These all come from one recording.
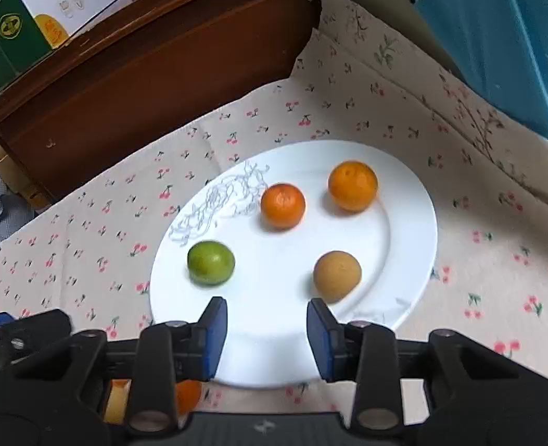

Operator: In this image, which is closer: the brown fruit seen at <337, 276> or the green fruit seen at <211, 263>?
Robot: the brown fruit
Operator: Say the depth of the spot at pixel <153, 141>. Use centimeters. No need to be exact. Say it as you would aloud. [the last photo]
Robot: forty-three centimetres
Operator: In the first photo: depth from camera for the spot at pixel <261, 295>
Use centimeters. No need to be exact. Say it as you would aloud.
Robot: twenty-five centimetres
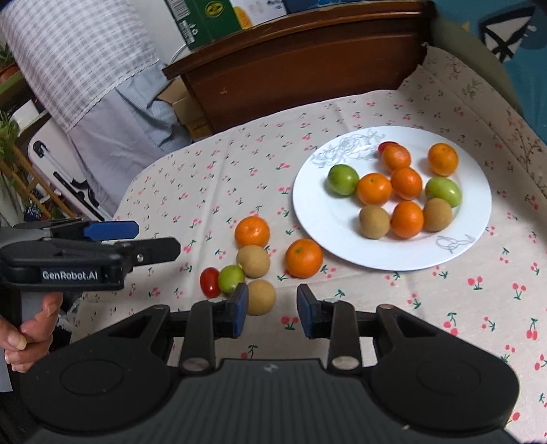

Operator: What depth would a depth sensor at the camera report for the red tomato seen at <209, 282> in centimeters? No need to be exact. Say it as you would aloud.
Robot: twenty-two centimetres
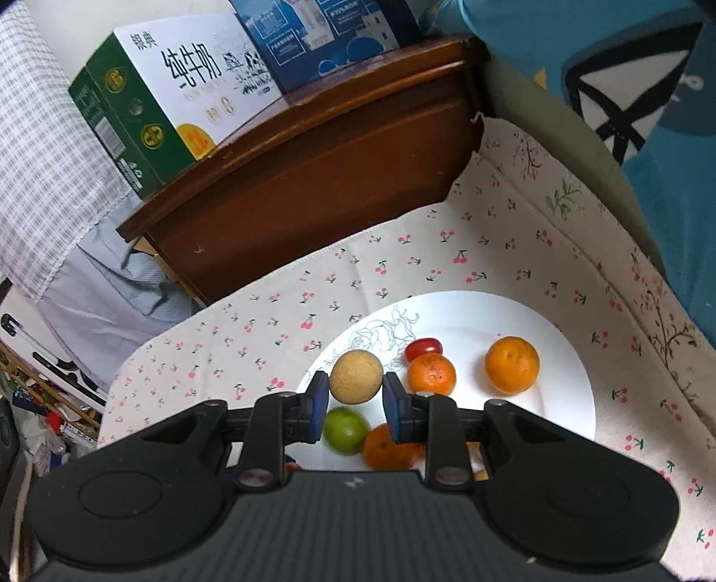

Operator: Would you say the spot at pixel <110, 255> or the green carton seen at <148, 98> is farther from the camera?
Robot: the spot at pixel <110, 255>
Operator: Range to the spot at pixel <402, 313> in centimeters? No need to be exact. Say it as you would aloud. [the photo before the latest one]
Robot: eight centimetres
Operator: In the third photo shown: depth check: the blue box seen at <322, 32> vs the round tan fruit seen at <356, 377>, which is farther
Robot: the blue box
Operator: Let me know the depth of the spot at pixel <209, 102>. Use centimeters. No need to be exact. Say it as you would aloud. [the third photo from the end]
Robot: forty-four centimetres
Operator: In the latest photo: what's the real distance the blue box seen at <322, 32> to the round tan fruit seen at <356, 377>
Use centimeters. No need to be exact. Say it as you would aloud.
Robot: fifty-one centimetres
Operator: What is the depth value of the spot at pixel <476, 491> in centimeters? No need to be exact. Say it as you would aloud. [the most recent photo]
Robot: five centimetres
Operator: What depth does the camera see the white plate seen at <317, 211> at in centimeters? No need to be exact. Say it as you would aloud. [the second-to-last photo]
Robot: twenty-three centimetres
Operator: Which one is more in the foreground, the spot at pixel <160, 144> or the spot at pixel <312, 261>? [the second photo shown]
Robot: the spot at pixel <312, 261>
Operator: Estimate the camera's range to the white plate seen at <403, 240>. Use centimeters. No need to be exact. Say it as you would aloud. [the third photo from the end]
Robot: twenty-three centimetres
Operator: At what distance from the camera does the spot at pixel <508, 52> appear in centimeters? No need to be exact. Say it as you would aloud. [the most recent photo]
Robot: seventeen centimetres
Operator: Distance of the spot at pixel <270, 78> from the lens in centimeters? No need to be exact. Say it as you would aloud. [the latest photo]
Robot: forty-eight centimetres
